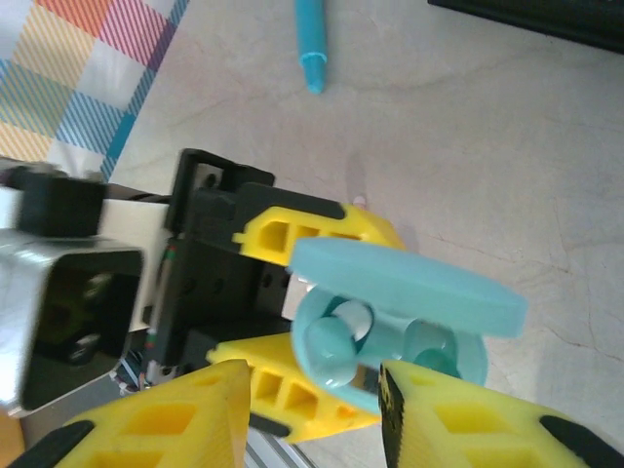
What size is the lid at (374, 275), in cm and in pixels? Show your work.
True span ≈ 6.1 cm
Edge pixels: (293, 252), (524, 318)
Span in pixels = sqrt((524 - 293)^2 + (318 - 252)^2) = 240 px
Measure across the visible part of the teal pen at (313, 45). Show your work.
True span ≈ 3.0 cm
Edge pixels: (299, 47), (326, 45)
Span in pixels = sqrt((326 - 299)^2 + (47 - 45)^2) = 27 px
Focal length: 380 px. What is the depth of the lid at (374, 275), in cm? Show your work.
Depth = focal length * true span / span in pixels = 380 * 6.1 / 240 = 9.7 cm
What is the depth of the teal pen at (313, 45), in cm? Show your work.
Depth = focal length * true span / span in pixels = 380 * 3.0 / 27 = 42.2 cm
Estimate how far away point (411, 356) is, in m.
0.111
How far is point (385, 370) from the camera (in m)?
0.084
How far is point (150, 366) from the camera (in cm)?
15.1
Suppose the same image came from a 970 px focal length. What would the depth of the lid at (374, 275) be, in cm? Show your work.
Depth = focal length * true span / span in pixels = 970 * 6.1 / 240 = 24.7 cm
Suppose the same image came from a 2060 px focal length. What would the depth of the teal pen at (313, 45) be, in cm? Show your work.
Depth = focal length * true span / span in pixels = 2060 * 3.0 / 27 = 228.9 cm
